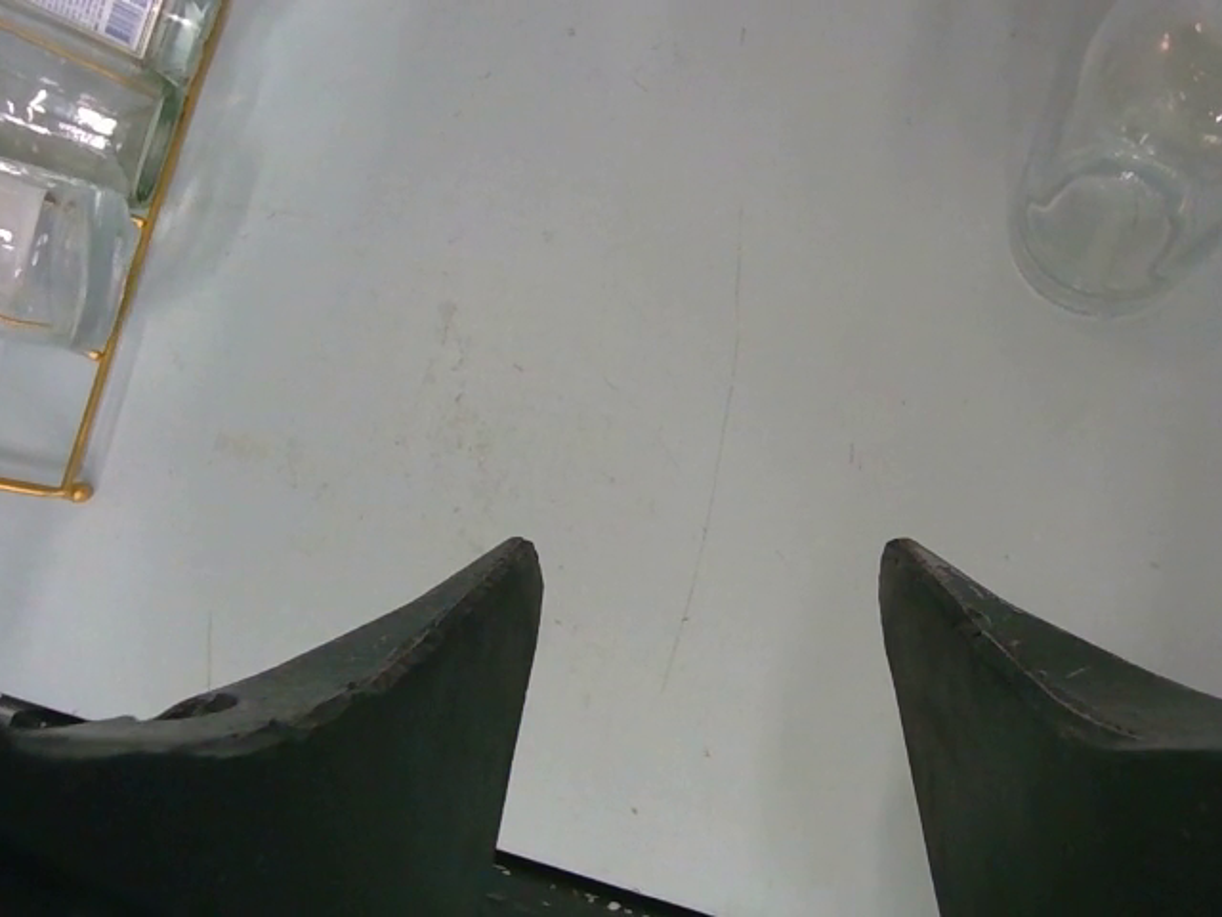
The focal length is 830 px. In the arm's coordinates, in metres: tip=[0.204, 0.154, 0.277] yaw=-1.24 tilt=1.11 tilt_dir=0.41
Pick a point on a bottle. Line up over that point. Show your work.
Bottle: at (1217, 77)
Where the gripper would land: (797, 613)
Offset right in the image ≈ 0.160 m
Offset up in the image ≈ 0.177 m
Image right, in the arm's axes = (cos(yaw), sin(yaw)) = (cos(-1.24), sin(-1.24)) = (0.325, -0.946)
Image up, in the arm's axes = (-sin(yaw), cos(yaw)) = (0.946, 0.325)
Move = offset right × image right + offset up × image up = 0.160 × (0.325, -0.946) + 0.177 × (0.946, 0.325) = (0.219, -0.094) m
New position = tip + move = (0.204, 0.154) + (0.219, -0.094) = (0.423, 0.060) m
Length of the move = √(0.219² + (-0.094)²) = 0.238 m
Lined up already (within 0.02 m)? 0.238 ≥ 0.02, so no
